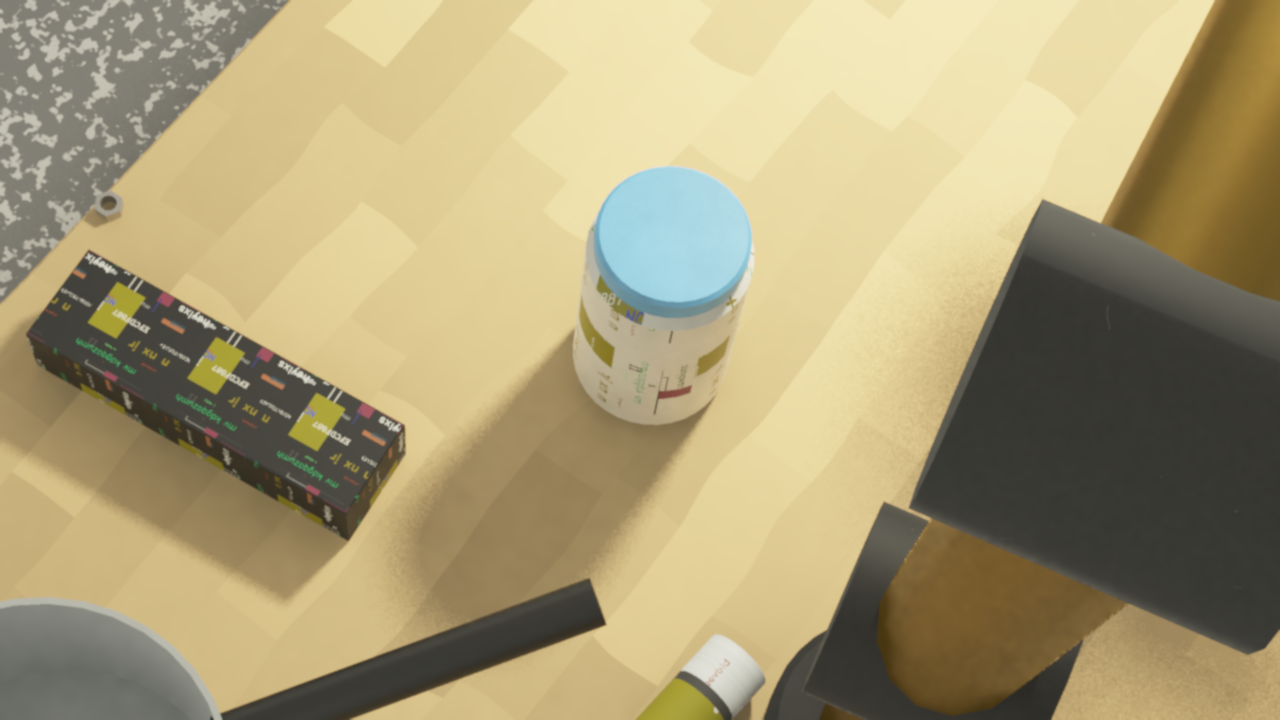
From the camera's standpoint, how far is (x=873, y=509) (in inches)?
47.38

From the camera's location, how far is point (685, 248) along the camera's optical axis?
1.10 meters

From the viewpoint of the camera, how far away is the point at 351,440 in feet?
3.79

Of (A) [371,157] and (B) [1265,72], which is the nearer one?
(B) [1265,72]

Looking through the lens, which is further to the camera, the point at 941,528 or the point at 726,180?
the point at 726,180

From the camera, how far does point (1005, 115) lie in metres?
1.30

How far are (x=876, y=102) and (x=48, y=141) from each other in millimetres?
954

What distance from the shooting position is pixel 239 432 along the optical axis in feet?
3.78

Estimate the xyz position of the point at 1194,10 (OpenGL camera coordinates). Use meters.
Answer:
(0.301, 0.190, -1.334)

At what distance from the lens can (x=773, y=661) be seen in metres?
1.17

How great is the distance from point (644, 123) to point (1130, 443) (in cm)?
72.6

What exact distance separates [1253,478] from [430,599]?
0.65 m

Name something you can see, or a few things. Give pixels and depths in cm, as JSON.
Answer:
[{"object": "jar", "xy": [662, 294], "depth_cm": 108.8}, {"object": "nut", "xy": [106, 199], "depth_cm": 123.5}]

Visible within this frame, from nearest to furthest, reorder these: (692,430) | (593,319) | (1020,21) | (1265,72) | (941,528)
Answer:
(1265,72)
(941,528)
(593,319)
(692,430)
(1020,21)

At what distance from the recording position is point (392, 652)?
3.436ft

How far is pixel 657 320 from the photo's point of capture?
1.10 m

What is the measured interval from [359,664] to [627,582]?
175 mm

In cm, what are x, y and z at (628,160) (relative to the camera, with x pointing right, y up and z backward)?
(-0.6, 10.3, -127.0)
